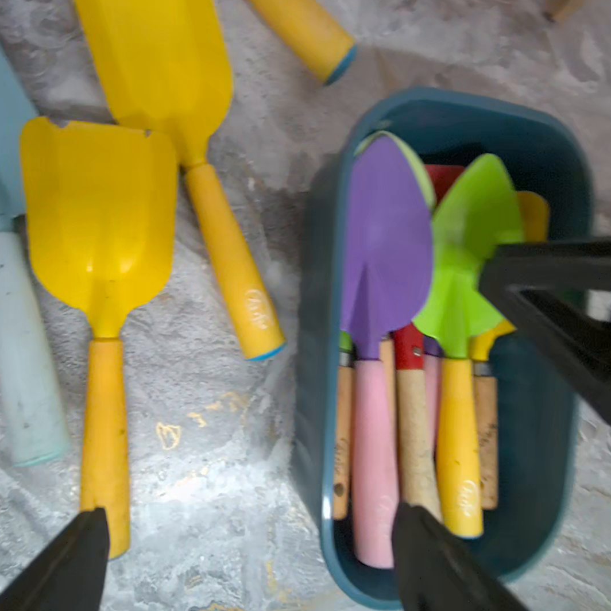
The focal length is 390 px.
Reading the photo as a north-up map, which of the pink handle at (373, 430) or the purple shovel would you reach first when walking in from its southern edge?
the pink handle

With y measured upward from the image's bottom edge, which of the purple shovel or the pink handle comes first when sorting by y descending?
the purple shovel

